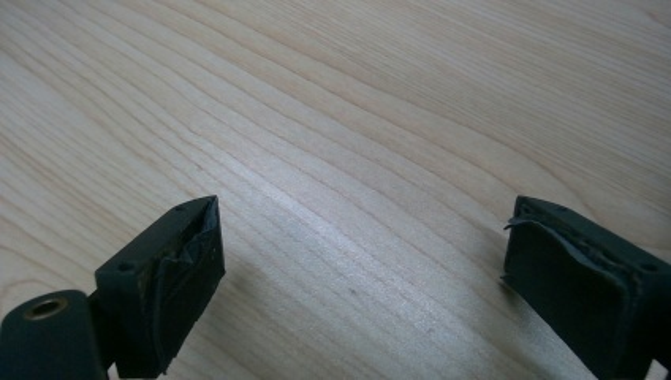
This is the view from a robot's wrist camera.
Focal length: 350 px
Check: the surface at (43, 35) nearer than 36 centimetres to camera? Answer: Yes
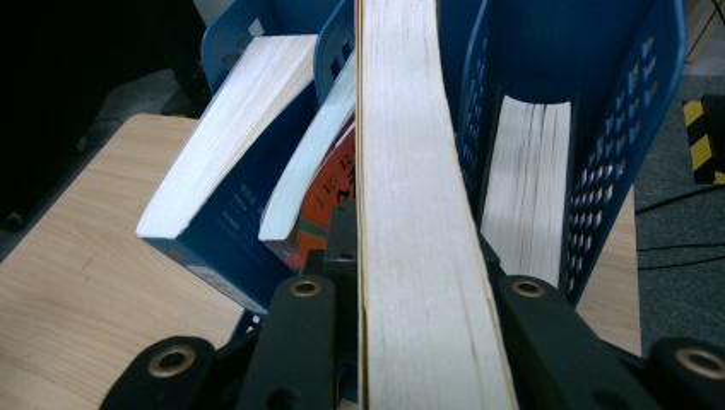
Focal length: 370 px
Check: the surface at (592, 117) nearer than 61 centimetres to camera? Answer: Yes
